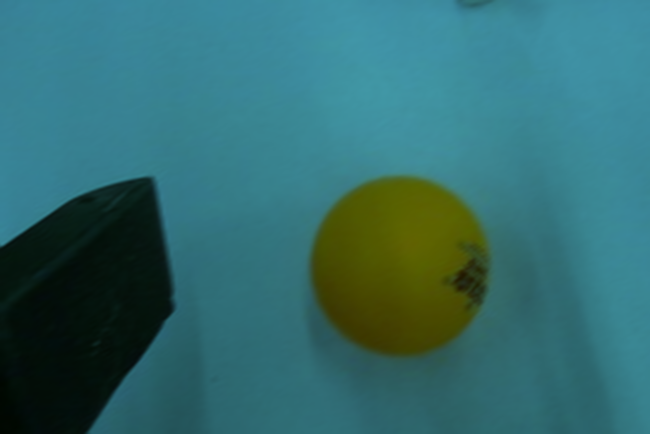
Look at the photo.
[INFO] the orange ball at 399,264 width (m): 0.037
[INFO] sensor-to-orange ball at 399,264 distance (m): 0.102
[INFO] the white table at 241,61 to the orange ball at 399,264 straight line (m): 0.090
